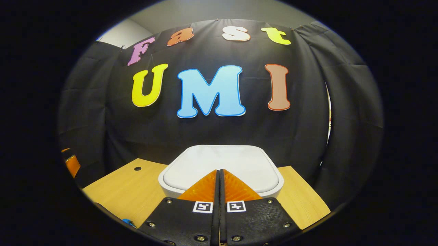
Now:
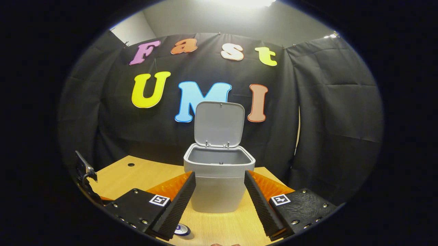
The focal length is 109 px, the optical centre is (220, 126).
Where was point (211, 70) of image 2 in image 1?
[214, 54]
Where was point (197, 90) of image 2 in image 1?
[199, 78]
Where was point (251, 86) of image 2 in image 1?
[266, 66]
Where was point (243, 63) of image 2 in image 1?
[251, 43]
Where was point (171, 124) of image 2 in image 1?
[175, 122]
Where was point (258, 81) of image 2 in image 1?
[273, 60]
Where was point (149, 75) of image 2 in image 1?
[146, 71]
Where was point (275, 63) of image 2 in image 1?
[288, 41]
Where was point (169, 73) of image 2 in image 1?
[166, 65]
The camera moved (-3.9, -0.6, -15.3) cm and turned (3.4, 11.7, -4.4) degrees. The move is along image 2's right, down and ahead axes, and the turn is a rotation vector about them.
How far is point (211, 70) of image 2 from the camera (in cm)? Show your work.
Match in image 1: (214, 54)
Lens distortion: too large to triangulate
Estimated depth ~ 65.4 cm
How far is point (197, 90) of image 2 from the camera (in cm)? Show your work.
Match in image 1: (199, 78)
Lens distortion: too large to triangulate
Estimated depth ~ 64.1 cm
